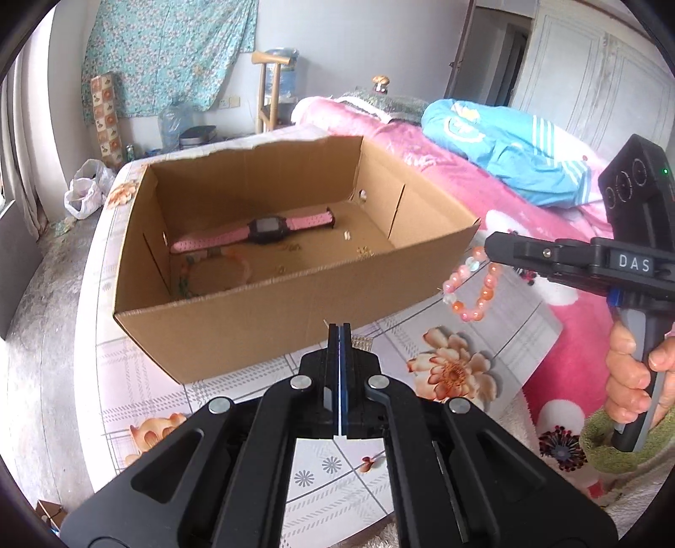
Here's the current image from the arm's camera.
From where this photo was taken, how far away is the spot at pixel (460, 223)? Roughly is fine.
10 in.
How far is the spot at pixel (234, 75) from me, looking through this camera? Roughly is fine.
57 in.
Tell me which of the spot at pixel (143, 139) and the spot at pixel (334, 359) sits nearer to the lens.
The spot at pixel (334, 359).
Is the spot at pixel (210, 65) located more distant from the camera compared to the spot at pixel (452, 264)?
Yes.
